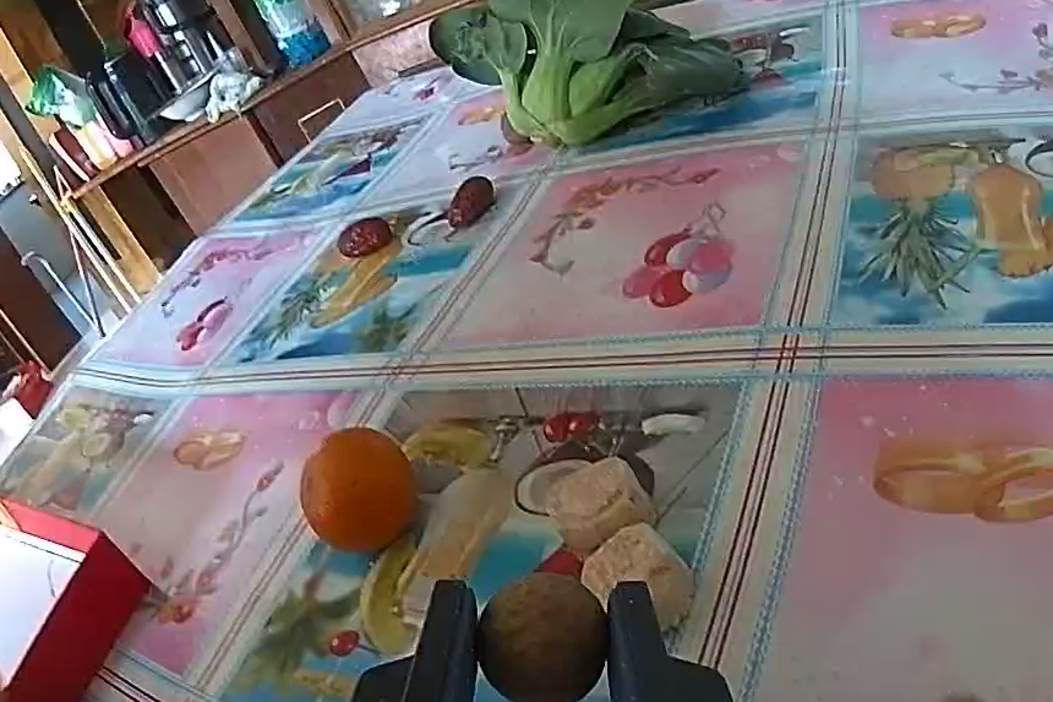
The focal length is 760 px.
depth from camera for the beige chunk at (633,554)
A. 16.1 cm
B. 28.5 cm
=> A
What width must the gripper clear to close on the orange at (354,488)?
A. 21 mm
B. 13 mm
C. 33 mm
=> C
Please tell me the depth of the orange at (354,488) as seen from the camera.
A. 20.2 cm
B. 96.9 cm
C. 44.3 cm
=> A
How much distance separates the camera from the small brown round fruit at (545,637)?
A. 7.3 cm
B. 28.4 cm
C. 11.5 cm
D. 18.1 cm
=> C
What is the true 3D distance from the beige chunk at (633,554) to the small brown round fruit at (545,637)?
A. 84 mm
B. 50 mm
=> B
